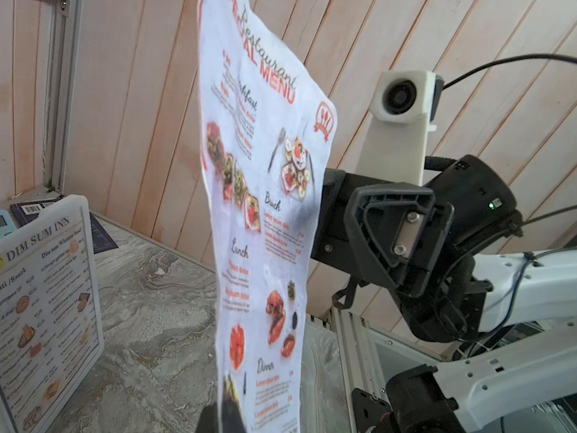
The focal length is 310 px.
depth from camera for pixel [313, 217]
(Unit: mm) 180 millimeters
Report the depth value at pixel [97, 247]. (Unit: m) 0.515 meters
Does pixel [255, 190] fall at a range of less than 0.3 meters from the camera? yes
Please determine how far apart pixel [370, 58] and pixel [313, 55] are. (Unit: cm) 9.6 centimeters
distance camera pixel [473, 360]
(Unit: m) 0.447 meters
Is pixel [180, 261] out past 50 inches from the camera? no
